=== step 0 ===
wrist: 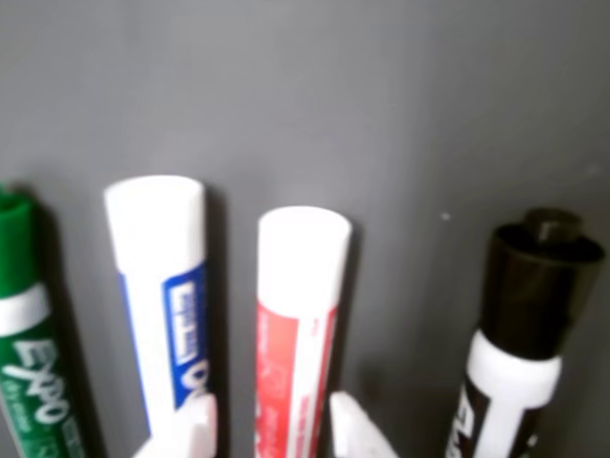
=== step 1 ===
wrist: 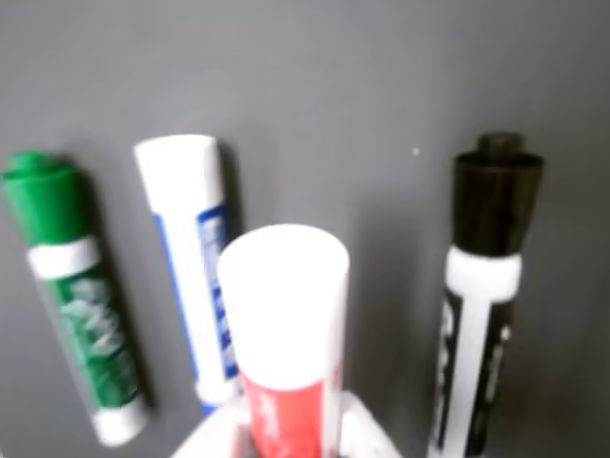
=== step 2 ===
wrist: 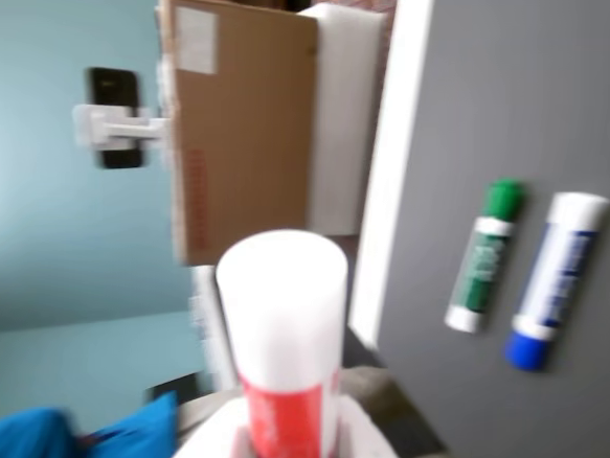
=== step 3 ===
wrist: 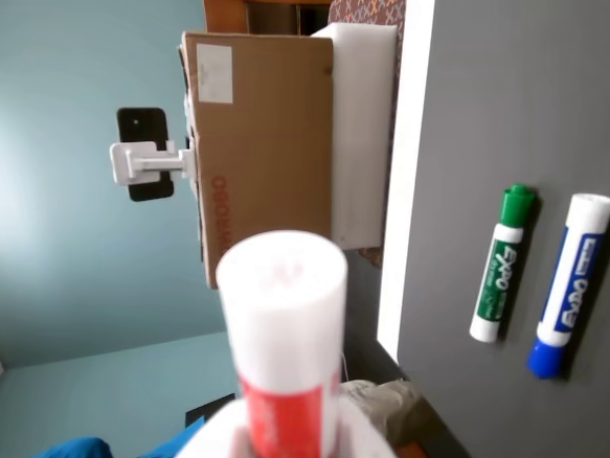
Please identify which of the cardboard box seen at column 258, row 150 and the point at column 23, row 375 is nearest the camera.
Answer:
the cardboard box seen at column 258, row 150
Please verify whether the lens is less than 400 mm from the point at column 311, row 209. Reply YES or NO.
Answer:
NO
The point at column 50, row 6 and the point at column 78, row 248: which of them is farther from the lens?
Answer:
the point at column 78, row 248
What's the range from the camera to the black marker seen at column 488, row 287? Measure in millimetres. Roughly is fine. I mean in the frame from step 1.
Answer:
roughly 88 mm
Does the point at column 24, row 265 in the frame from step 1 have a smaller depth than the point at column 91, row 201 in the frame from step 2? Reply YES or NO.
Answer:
YES
